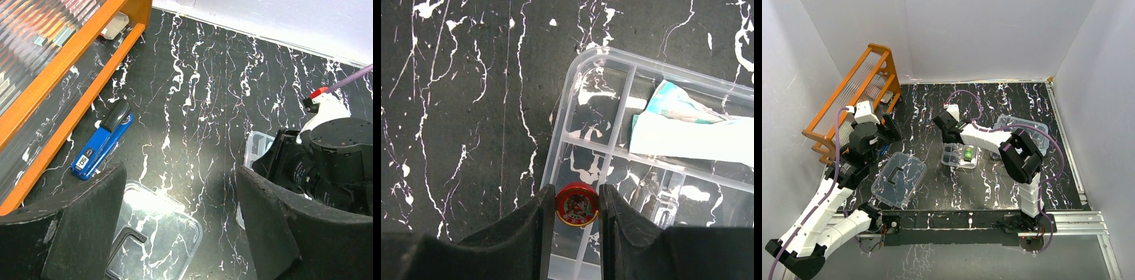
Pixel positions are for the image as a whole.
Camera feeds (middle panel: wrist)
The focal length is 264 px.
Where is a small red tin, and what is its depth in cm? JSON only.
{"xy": [576, 205], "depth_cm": 14.5}
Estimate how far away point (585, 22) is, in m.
0.168
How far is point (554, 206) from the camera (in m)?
0.120
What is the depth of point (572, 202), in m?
0.145
